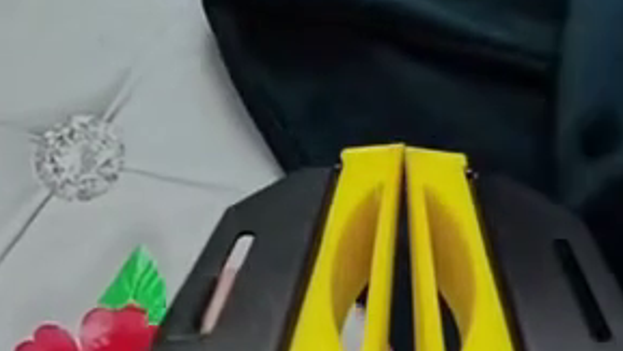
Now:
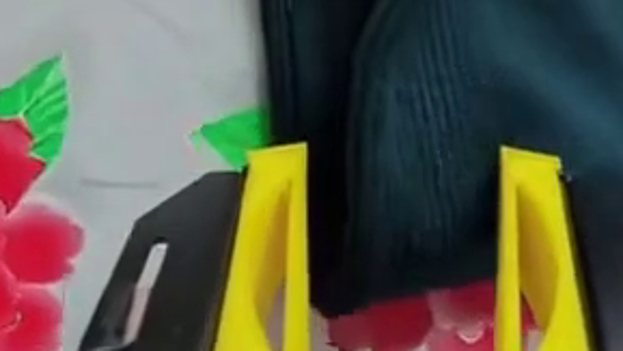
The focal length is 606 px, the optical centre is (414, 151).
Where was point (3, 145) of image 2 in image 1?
[128, 326]
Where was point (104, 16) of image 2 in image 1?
[158, 203]
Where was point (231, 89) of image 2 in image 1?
hidden
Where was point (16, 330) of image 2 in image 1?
out of view
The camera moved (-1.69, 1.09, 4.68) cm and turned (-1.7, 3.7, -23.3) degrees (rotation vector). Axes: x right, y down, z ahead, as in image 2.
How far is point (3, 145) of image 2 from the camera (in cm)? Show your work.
Same point in image 1: (128, 326)
Lens distortion: too large to triangulate
Depth by eye ≈ 14.9 cm
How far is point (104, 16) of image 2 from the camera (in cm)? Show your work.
Same point in image 1: (158, 203)
Lens distortion: too large to triangulate
Depth by eye ≈ 16.7 cm
